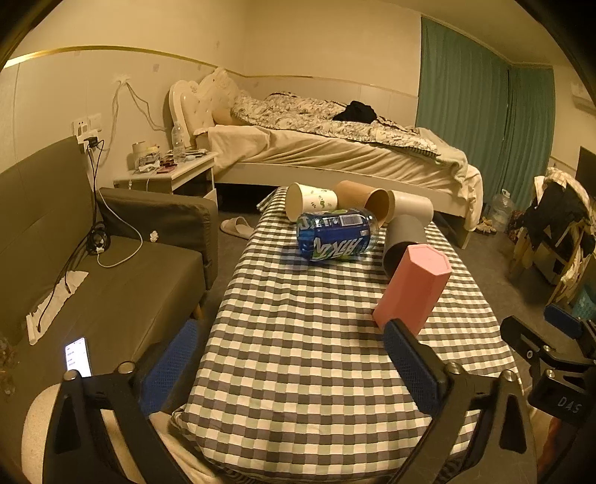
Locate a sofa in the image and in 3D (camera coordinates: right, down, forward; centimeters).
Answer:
(93, 268), at (-64.9, 4.4, 55.1)

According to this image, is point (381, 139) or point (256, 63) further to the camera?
point (256, 63)

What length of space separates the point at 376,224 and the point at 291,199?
0.164 m

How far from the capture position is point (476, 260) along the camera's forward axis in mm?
1284

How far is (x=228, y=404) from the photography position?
16.1cm

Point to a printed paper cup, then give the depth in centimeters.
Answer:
(311, 201), 38.5 centimeters

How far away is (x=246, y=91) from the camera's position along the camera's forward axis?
2084 millimetres

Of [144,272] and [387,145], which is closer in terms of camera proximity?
[144,272]

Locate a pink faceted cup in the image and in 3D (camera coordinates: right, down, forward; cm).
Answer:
(411, 288), at (11.5, 3.1, 19.3)

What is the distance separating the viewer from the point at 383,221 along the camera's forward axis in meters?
0.419

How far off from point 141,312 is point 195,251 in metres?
0.282

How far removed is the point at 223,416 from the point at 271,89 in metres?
2.917

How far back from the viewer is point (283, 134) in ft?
3.973

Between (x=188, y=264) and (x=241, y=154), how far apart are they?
880 millimetres

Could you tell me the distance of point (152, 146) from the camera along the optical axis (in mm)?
1065

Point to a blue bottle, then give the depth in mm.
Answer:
(337, 236), 296 mm

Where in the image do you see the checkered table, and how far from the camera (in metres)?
[298, 335], 0.227 metres

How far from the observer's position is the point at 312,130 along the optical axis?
1.234 metres

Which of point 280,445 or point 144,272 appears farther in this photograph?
point 144,272

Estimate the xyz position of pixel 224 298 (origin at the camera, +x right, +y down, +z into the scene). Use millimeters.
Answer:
(-78, 51, 266)

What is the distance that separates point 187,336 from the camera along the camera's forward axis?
94 millimetres

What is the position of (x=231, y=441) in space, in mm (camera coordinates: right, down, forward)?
(-46, 148, 133)
